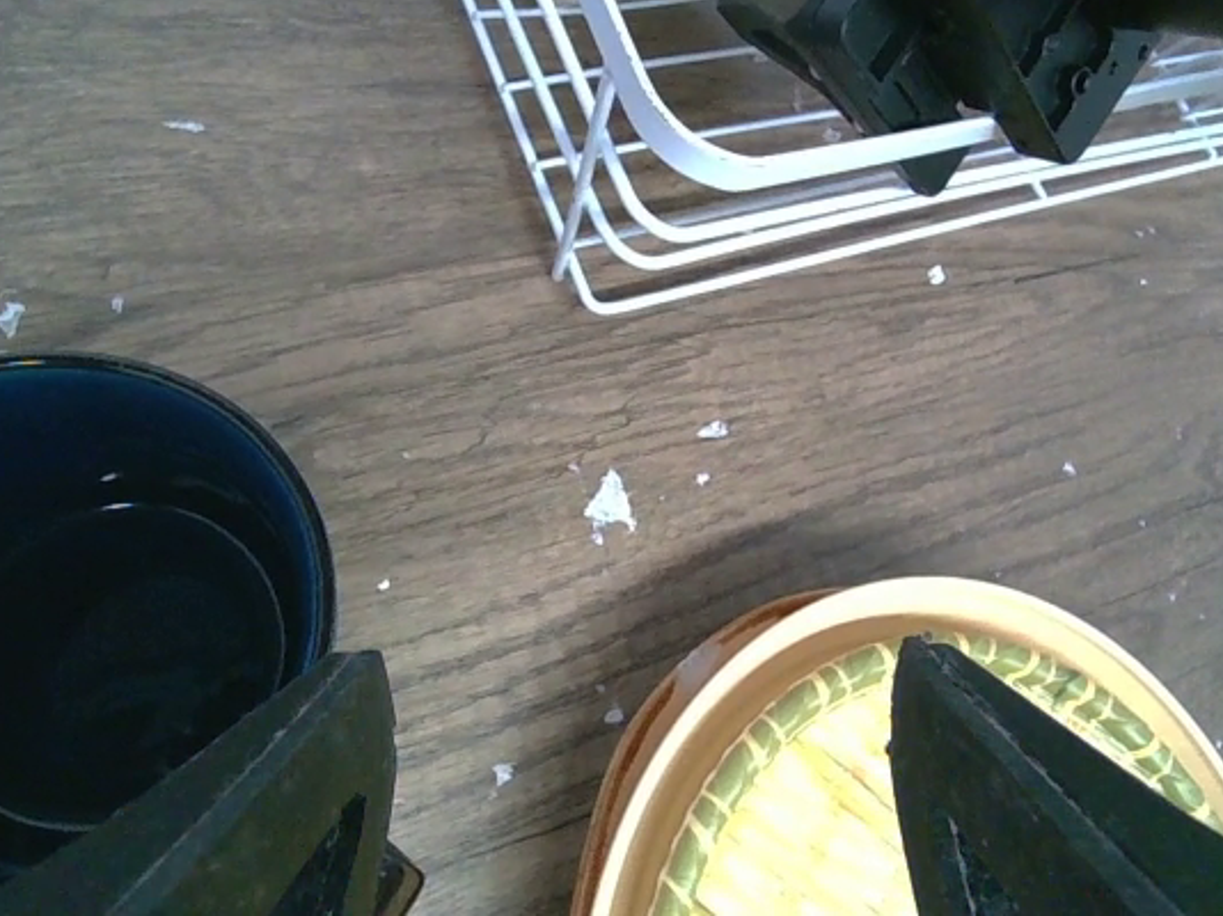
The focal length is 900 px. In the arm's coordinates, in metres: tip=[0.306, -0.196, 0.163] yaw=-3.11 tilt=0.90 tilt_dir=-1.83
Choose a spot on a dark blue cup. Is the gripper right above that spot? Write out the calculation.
Dark blue cup: pixel (115, 562)
Going straight down, the gripper lands at: (443, 740)
Error right in the picture ≈ -0.081 m
Error up in the picture ≈ 0.039 m
Picture right, in the arm's axes = (cos(yaw), sin(yaw)) = (cos(-3.11), sin(-3.11)) = (-1.000, -0.032)
Picture up, in the arm's axes = (-sin(yaw), cos(yaw)) = (0.032, -1.000)
Move = error right × picture right + error up × picture up = -0.081 × (-1.000, -0.032) + 0.039 × (0.032, -1.000) = (0.082, -0.036) m
Goal = tip + move = (0.306, -0.196) + (0.082, -0.036) = (0.388, -0.232) m
Length of the move = √(0.082² + (-0.036)²) = 0.090 m
Lined up (within 0.02 m)? 0.090 ≥ 0.02, so no
